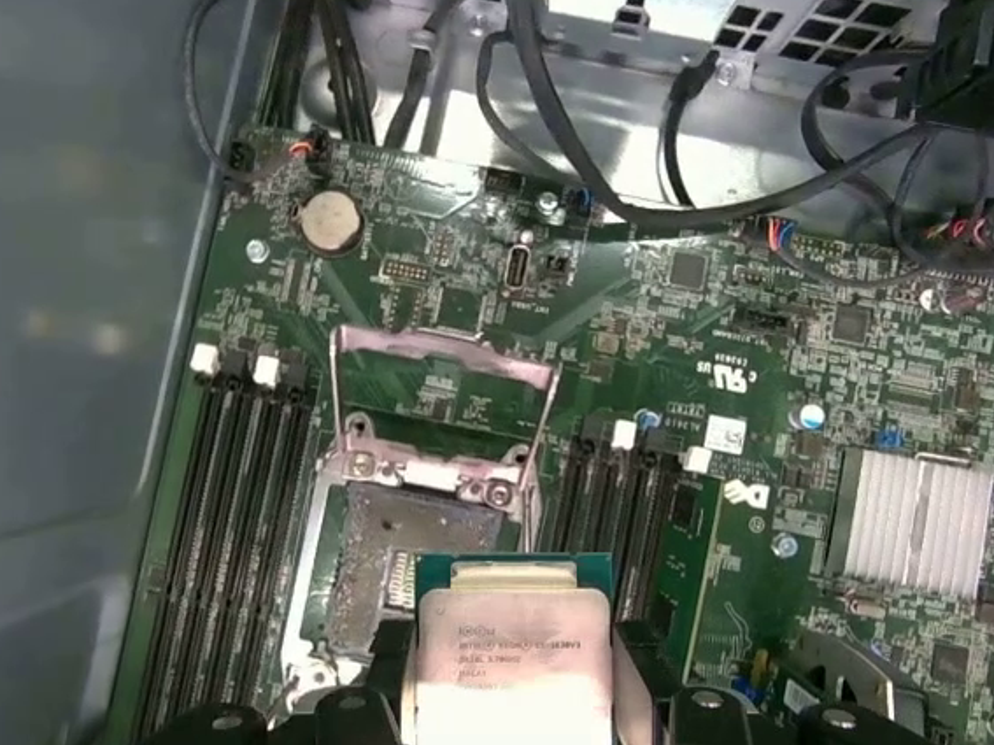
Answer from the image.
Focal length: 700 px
- From the camera, how far is the finned heatsink at column 912, row 514, in mm? Return JSON.
- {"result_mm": 225}
- From the camera, how far is the green board at column 698, row 333, in mm? Return JSON.
- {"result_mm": 237}
- How wide do my fingers need to spread to hold the finned heatsink at column 912, row 514, in mm? Return JSON.
- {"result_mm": 46}
- How far is the finned heatsink at column 912, row 514 away from the green board at column 698, row 333, in mm? Return JSON.
- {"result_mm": 90}
